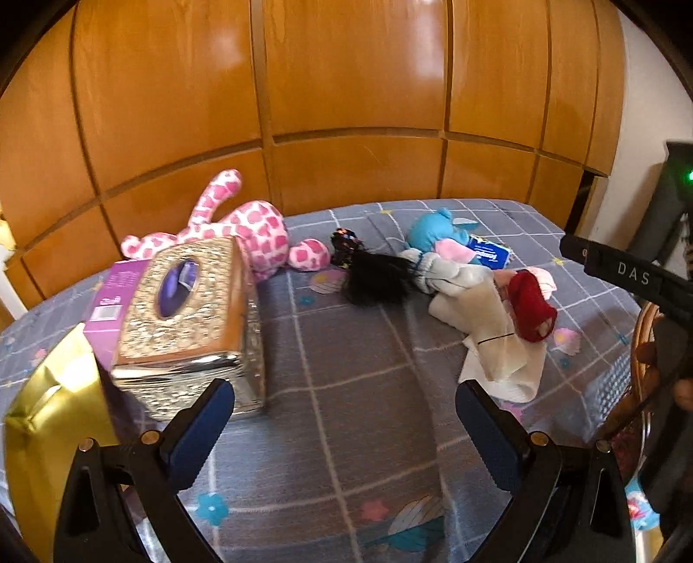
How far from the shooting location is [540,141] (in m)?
0.53

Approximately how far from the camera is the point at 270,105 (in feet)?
1.22

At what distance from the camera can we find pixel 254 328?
23.3 centimetres

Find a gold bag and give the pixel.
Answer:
(48,415)

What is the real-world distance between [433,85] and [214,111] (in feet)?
1.44

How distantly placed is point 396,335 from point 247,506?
23.2cm

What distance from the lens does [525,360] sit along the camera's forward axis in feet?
0.70

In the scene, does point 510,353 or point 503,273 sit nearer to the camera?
point 510,353

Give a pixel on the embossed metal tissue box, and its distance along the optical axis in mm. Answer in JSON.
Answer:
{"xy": [191, 320], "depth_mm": 171}

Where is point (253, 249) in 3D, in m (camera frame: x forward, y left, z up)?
(0.292, 0.104, 0.060)

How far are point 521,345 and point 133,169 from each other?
0.67 metres

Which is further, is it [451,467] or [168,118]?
[168,118]

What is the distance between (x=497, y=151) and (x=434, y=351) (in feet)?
2.00

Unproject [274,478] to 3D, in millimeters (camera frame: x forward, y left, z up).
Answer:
(179, 57, -145)

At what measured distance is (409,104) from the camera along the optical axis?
16.75 inches

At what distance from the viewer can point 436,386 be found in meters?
0.24

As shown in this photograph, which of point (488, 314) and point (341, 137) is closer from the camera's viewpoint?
point (488, 314)

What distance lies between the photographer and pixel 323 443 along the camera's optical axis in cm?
20.6

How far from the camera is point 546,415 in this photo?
201mm

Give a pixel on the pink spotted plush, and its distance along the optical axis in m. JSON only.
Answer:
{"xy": [256, 229], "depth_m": 0.285}
